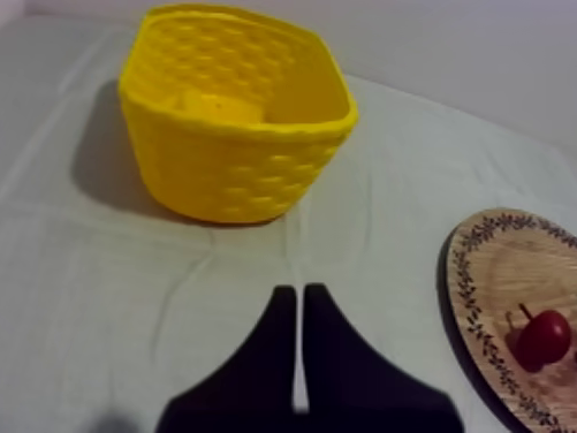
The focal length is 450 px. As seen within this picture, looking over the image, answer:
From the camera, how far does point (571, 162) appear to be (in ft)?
2.409

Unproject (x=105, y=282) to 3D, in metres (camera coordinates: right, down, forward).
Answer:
(-0.139, 0.050, 0.316)

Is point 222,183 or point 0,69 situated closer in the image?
point 222,183

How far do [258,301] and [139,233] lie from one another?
115mm

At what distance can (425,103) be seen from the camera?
70.2cm

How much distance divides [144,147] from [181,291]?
115mm

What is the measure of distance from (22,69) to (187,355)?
1.463 ft

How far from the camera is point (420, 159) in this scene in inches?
22.29

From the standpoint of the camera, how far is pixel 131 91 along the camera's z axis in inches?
12.94

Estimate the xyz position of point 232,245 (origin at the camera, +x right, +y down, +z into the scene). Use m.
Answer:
(-0.048, 0.025, 0.380)

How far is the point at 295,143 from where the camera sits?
1.068 ft

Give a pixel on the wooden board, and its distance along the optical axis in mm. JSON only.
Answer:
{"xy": [507, 258], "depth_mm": 453}

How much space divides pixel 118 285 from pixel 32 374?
0.098 m

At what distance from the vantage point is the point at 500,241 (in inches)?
18.41

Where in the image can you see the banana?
[221, 107]

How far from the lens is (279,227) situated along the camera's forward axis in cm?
41.3

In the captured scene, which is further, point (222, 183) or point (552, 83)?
point (552, 83)

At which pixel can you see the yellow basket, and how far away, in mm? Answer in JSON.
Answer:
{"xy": [241, 173], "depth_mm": 338}

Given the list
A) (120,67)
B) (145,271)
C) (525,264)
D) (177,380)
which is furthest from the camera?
(120,67)

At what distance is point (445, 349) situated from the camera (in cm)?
35.0
